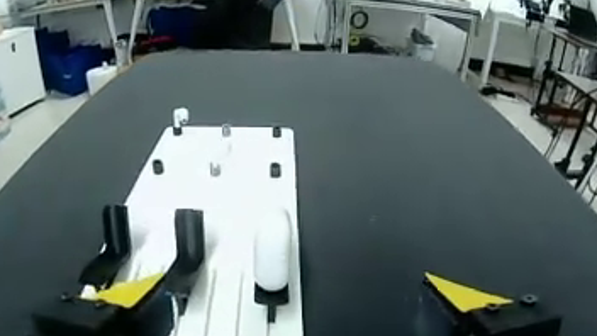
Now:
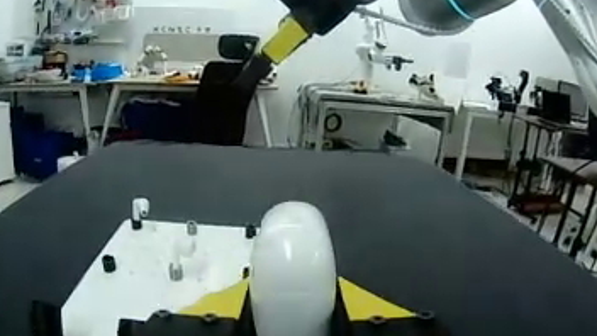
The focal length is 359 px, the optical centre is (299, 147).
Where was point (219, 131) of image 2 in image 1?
[246, 35]
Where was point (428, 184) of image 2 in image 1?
[440, 90]
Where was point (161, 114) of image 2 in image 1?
[188, 19]
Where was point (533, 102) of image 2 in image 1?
[562, 15]
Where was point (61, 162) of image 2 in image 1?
[91, 74]
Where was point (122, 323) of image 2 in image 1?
[178, 212]
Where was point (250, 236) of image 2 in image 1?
[277, 136]
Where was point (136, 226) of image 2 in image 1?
[177, 132]
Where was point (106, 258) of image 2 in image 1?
[155, 162]
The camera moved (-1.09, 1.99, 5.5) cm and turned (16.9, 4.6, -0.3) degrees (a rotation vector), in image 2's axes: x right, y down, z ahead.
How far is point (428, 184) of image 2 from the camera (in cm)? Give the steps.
Match in image 1: (440, 90)
Lens distortion: too large to triangulate
Depth ≈ 58.6 cm
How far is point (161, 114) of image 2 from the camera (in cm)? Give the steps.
Match in image 1: (188, 19)
Lens distortion: too large to triangulate
Depth ≈ 242.1 cm
